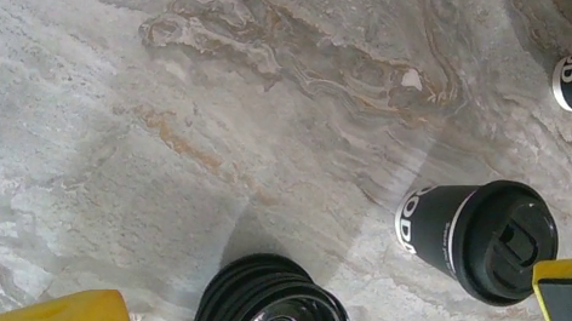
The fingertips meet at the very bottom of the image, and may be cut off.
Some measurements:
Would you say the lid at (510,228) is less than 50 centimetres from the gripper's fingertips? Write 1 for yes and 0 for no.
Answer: 1
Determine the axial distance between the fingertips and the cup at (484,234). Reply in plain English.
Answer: Roughly 18.6 centimetres.
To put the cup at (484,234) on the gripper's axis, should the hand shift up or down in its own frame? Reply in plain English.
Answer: Go down.
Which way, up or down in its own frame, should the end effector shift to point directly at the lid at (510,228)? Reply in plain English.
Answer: The gripper should go down.
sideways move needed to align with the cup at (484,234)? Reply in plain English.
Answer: Probably 8.1 centimetres to the right.
